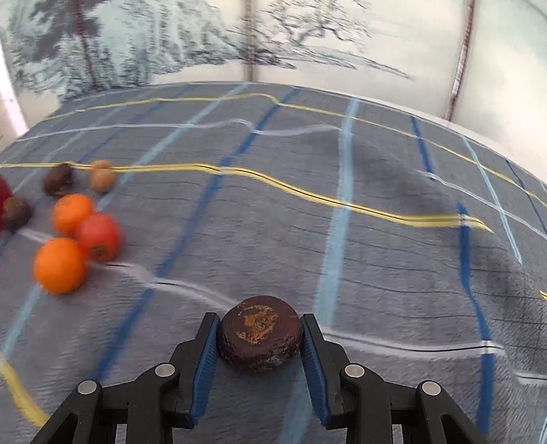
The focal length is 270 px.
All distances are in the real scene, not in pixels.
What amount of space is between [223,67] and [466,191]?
1.959ft

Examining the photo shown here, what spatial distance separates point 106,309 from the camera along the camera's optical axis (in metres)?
0.130

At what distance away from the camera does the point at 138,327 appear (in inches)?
4.90

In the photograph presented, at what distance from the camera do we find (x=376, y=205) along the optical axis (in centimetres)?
20.8

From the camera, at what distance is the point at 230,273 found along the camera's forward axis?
15.4cm

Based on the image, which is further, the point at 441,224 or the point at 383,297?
the point at 441,224

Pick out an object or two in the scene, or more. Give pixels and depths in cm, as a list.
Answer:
- plaid cloth (386, 240): 18.0 cm
- dark brown fruit (259, 332): 9.9 cm

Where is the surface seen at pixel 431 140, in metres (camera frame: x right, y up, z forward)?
(0.232, 0.126, 0.329)

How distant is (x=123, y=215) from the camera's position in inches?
7.59

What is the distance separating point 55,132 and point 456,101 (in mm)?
876

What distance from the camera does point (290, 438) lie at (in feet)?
0.296

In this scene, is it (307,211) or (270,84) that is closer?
(307,211)

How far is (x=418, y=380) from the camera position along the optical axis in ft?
0.353

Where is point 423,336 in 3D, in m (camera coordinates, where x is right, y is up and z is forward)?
(0.088, -0.064, 0.125)

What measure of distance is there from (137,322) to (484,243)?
23.9cm

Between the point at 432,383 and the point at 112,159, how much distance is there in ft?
1.100

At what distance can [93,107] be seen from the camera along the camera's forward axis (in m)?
0.451

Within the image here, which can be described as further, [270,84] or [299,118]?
[270,84]
